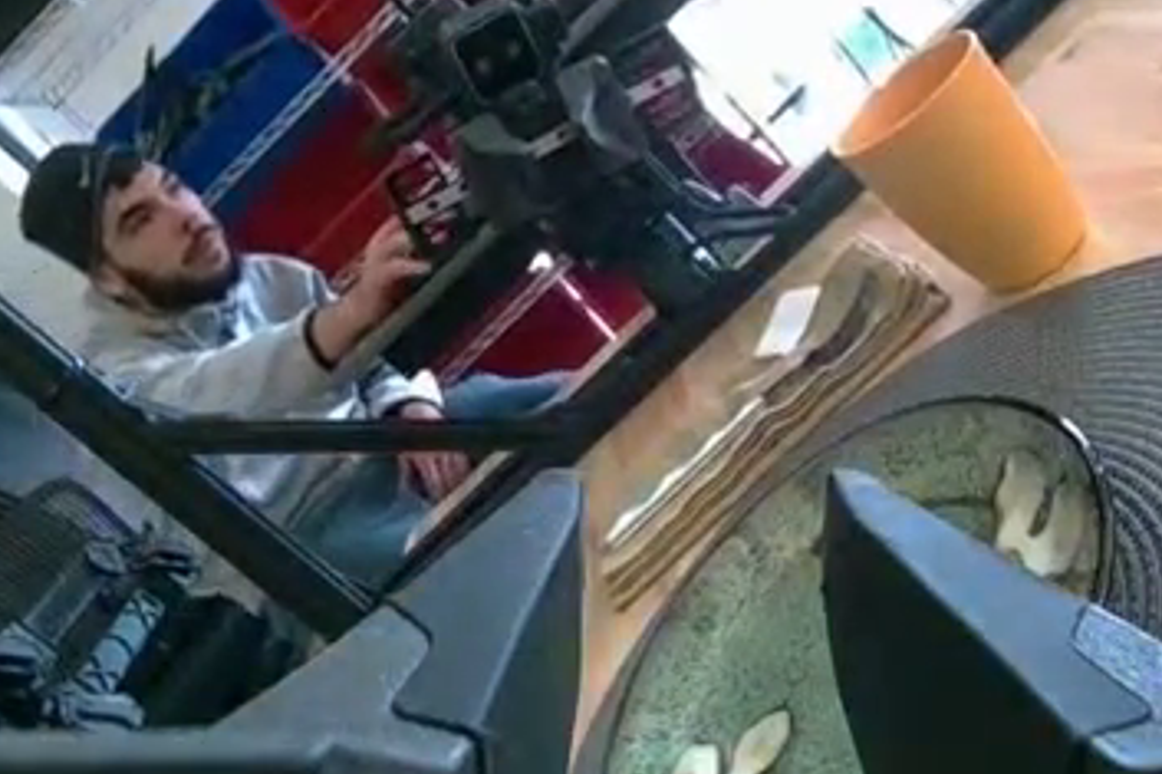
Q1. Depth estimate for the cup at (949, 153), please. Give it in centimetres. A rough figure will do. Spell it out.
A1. forty-five centimetres

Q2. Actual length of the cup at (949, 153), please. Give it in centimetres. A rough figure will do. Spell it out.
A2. twelve centimetres

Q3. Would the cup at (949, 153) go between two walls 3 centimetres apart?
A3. no

